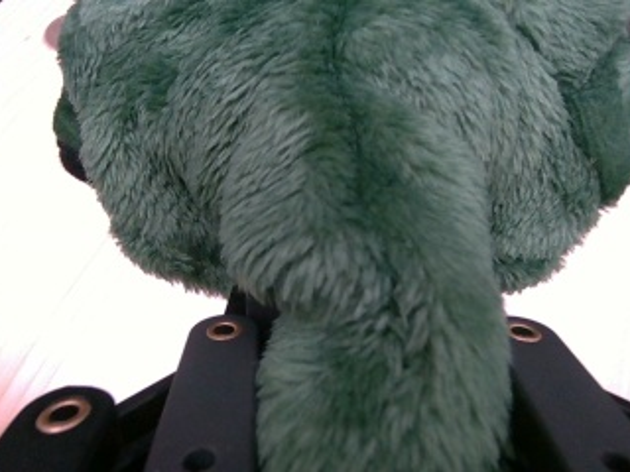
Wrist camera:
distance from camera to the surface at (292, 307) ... 2.8 inches
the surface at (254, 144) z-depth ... 3.1 inches
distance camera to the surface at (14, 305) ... 10.6 inches
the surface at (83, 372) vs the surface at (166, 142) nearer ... the surface at (166, 142)
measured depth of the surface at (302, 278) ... 2.7 inches
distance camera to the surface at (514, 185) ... 3.5 inches
